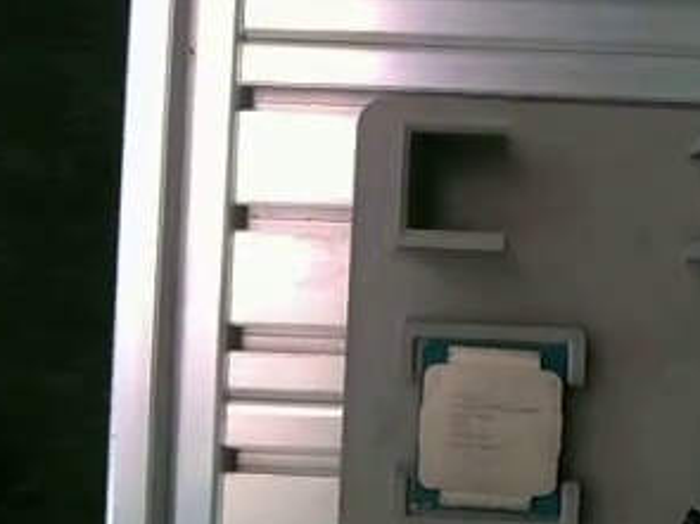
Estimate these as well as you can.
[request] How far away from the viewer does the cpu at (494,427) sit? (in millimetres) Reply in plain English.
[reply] Approximately 288 millimeters.
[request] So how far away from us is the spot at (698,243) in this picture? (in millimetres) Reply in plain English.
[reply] The depth is 289 millimeters.
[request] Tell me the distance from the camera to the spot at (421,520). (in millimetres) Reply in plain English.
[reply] 295 millimeters or so.
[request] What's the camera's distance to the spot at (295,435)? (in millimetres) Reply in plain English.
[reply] Roughly 318 millimeters.
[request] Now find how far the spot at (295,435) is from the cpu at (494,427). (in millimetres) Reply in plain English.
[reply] Approximately 69 millimeters.
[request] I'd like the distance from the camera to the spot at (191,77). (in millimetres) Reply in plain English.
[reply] 322 millimeters or so.
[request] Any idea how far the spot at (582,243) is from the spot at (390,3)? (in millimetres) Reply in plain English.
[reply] Somewhere around 102 millimeters.
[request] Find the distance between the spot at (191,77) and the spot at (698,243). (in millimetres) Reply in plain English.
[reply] ~176 millimeters
